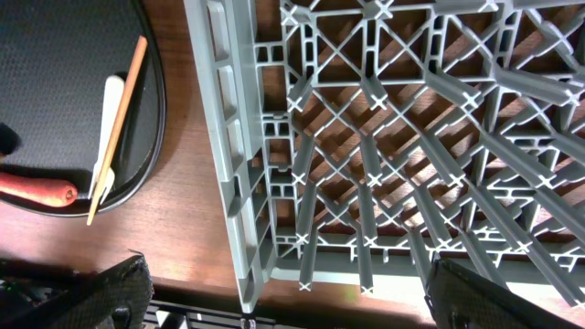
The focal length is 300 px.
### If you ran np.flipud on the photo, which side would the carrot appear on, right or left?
Left

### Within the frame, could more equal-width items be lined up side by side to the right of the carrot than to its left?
Yes

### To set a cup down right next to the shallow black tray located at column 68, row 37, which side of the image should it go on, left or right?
Left

